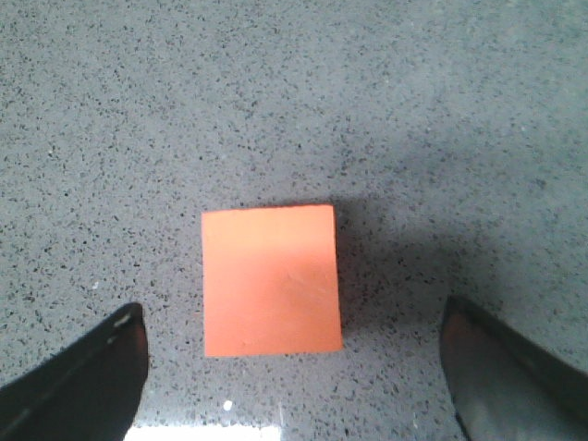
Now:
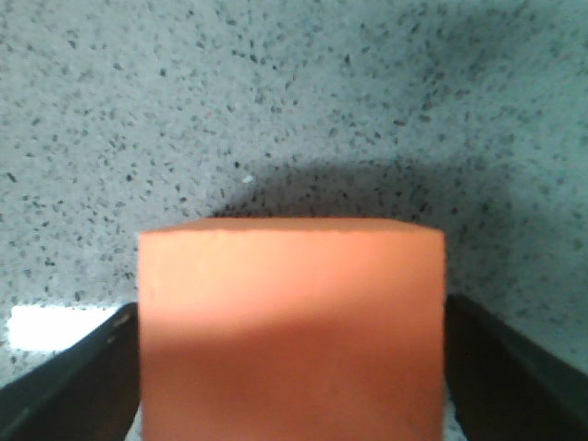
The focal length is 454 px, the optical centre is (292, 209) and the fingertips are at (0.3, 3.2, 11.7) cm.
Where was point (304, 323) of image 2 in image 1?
[275, 248]
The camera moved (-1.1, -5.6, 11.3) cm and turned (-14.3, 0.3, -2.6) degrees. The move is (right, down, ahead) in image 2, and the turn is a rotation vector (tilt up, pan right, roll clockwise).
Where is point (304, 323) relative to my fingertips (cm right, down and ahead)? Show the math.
In image 1: (275, 248)
Lens distortion: small
Without the rotation = (275, 248) rotated by (14.3, -0.3, 2.6) degrees = (273, 133)
Parallax in y = 133 − 323 = -190 px
Pixels from centre = 133 − 209 = -76 px
Depth = (focal length × move down − pixels from centre × move ahead) ÷ parallax = (454 × (-5.6) − (-76) × 11.3) ÷ (-190) = (-2542.4 − (-858.8)) ÷ (-190) = -1683.6 ÷ (-190) = 8.9 cm
Right of the camera = (x − centre x) × depth ÷ focal length = (304 − 292) × 8.9 ÷ 454 = 0.2 cm
Down from the camera = (y − centre y) × depth ÷ focal length = (323 − 209) × 8.9 ÷ 454 = 2.2 cm
From the fingertips = (right, down, depth) − fingertips = (0.2, 2.2, 8.9) − (0.3, 3.2, 11.7) = (-0.1, -1.0, -2.8) cm
Between the fingers? no
